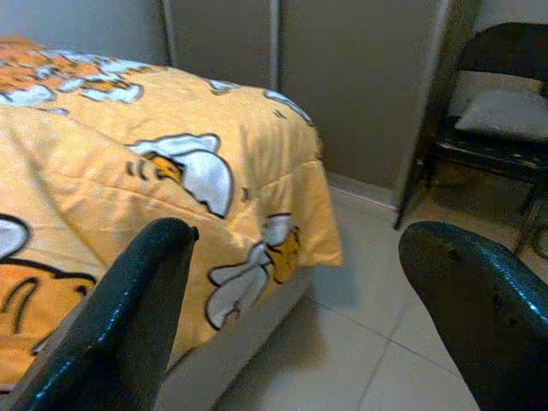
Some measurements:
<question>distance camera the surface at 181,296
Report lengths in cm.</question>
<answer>9.9 cm</answer>
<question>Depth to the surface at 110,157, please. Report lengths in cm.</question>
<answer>42.2 cm</answer>
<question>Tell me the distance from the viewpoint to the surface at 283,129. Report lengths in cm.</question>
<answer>67.6 cm</answer>
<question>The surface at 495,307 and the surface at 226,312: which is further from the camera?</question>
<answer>The surface at 226,312</answer>
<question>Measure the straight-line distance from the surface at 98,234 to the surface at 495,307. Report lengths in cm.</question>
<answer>40.4 cm</answer>
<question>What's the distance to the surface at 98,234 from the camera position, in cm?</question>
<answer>39.3 cm</answer>
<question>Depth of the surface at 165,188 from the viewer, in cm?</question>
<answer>43.2 cm</answer>
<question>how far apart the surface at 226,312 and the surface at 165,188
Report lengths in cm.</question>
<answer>23.2 cm</answer>
